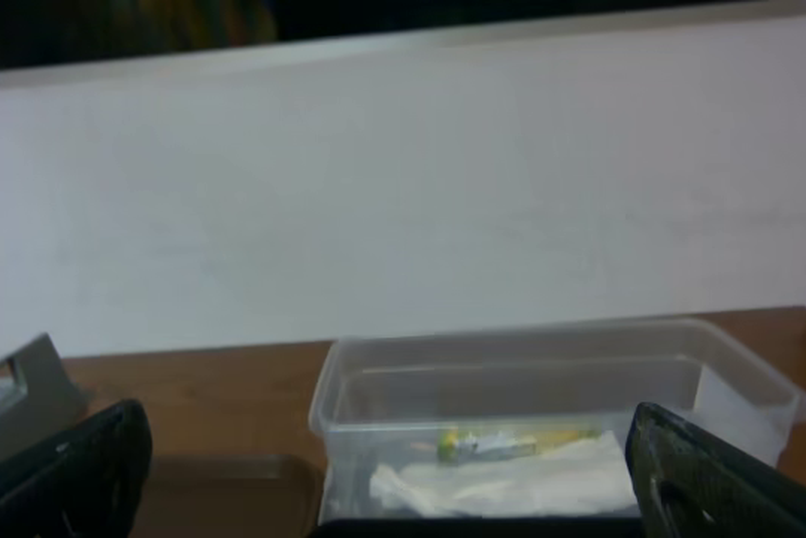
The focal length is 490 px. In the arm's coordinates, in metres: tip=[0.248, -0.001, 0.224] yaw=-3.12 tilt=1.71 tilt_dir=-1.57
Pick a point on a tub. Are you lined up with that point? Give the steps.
Tub: pixel (551, 372)
Where the gripper would land if it went straight down: below the picture
Offset right in the picture ≈ 0.126 m
Offset up in the picture ≈ 0.298 m
Picture right, in the arm's axes = (cos(yaw), sin(yaw)) = (cos(-3.12), sin(-3.12)) = (-1.000, -0.022)
Picture up, in the arm's axes = (-sin(yaw), cos(yaw)) = (0.022, -1.000)
Move = offset right × picture right + offset up × picture up = 0.126 × (-1.000, -0.022) + 0.298 × (0.022, -1.000) = (-0.119, -0.301) m
New position = tip + move = (0.248, -0.001) + (-0.119, -0.301) = (0.129, -0.302) m
Distance to move = √((-0.119)² + (-0.301)²) = 0.324 m
Lined up (within 0.02 m)? 0.324 ≥ 0.02, so no
